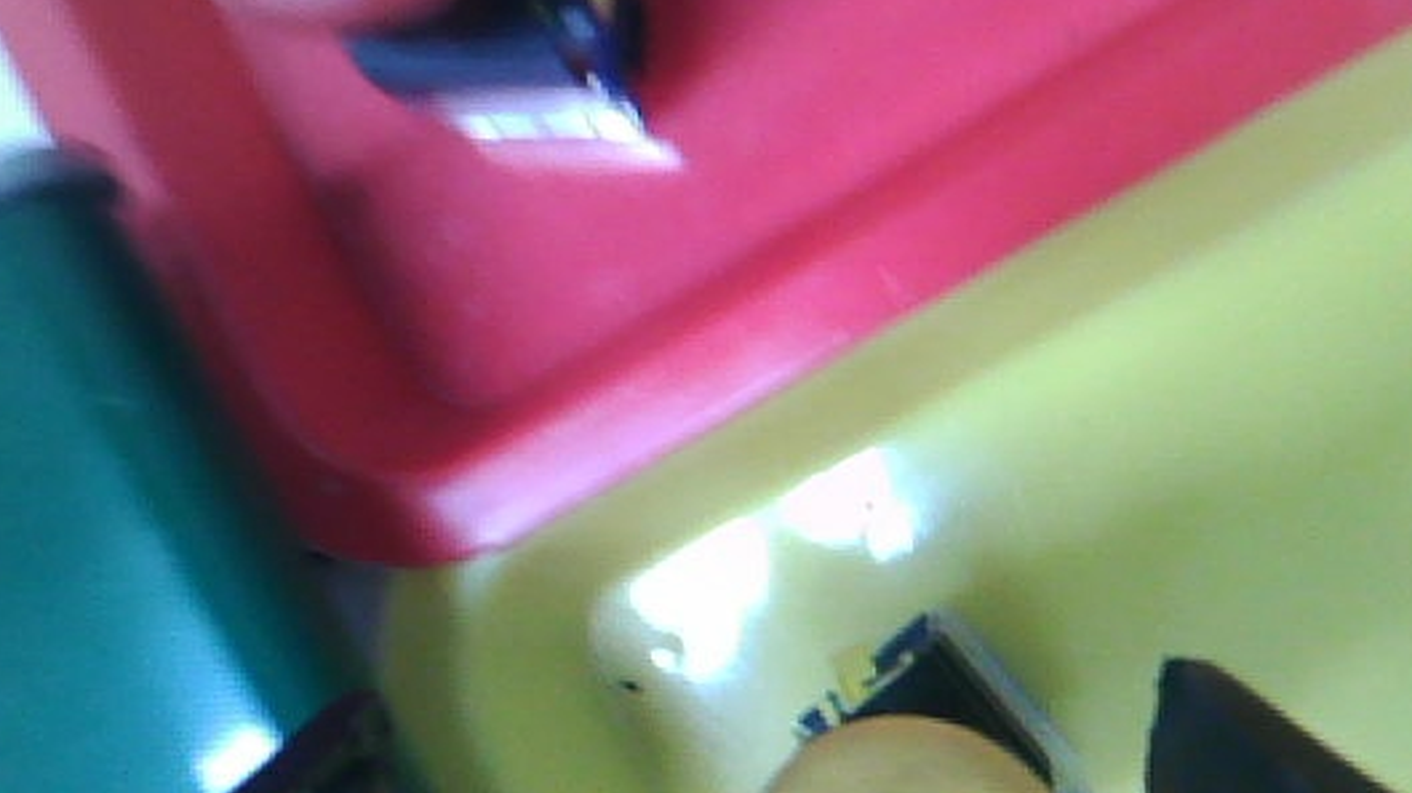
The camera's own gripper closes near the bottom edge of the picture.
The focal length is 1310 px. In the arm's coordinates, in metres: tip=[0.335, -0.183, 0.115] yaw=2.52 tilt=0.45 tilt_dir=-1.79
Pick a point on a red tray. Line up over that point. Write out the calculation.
Red tray: pixel (943, 28)
Going straight down, the gripper lands at: (838, 730)
Error right in the picture ~ 0.010 m
Error up in the picture ~ 0.101 m
Picture right, in the arm's axes = (cos(yaw), sin(yaw)) = (cos(2.52), sin(2.52)) = (-0.813, 0.582)
Picture up, in the arm's axes = (-sin(yaw), cos(yaw)) = (-0.582, -0.813)
Move = error right * picture right + error up * picture up = 0.010 * (-0.813, 0.582) + 0.101 * (-0.582, -0.813) = (-0.067, -0.076) m
Target = tip + move = (0.335, -0.183) + (-0.067, -0.076) = (0.268, -0.259) m
Length of the move = sqrt((-0.067)**2 + (-0.076)**2) = 0.101 m
Already lined up (within 0.02 m)? 0.101 >= 0.02, so no
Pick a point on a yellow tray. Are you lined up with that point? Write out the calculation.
Yellow tray: pixel (1282, 420)
Going straight down, the gripper lands at: (838, 730)
Error right in the picture ~ 0.060 m
Error up in the picture ~ 0.037 m
Picture right, in the arm's axes = (cos(yaw), sin(yaw)) = (cos(2.52), sin(2.52)) = (-0.813, 0.582)
Picture up, in the arm's axes = (-sin(yaw), cos(yaw)) = (-0.582, -0.813)
Move = error right * picture right + error up * picture up = 0.060 * (-0.813, 0.582) + 0.037 * (-0.582, -0.813) = (-0.070, 0.005) m
Target = tip + move = (0.335, -0.183) + (-0.070, 0.005) = (0.265, -0.178) m
Length of the move = sqrt((-0.070)**2 + 0.005**2) = 0.070 m
Lined up (within 0.02 m)? 0.070 >= 0.02, so no
